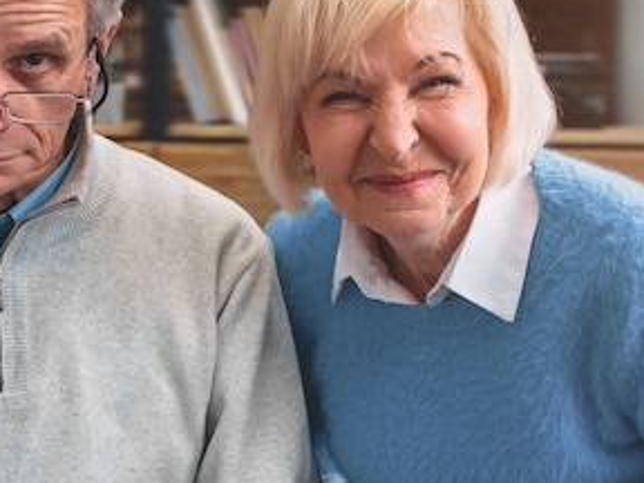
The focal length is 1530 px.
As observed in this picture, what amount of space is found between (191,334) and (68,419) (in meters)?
0.14

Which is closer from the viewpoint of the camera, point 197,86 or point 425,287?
point 425,287

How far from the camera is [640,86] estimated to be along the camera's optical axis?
2.67 metres

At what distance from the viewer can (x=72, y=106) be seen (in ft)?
4.57

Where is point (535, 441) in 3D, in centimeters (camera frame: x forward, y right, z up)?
(135, 19, -18)

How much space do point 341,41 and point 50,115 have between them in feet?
0.90

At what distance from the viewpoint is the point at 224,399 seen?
4.68 feet

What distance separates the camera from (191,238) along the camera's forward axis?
1.49 metres

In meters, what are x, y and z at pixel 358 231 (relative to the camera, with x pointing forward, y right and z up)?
(1.45, 0.03, 0.01)

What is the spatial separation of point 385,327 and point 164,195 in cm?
26

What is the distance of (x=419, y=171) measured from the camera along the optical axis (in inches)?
52.8

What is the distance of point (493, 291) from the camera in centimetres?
137

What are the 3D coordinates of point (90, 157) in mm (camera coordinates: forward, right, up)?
(1469, -223, 81)

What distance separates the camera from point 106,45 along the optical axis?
1467mm

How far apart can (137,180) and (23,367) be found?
0.24 metres

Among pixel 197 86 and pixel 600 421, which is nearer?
pixel 600 421

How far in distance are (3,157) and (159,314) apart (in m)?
0.21

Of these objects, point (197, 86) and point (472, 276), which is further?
point (197, 86)

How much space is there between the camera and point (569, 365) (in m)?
1.35

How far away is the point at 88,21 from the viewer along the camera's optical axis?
1.41 meters

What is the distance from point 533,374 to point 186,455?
0.33 m
